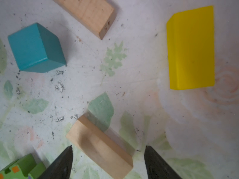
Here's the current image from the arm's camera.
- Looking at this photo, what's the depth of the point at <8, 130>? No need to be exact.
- 12 cm.
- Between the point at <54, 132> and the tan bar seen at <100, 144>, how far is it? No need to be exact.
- 6 cm.
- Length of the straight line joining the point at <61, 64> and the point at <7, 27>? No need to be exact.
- 8 cm.
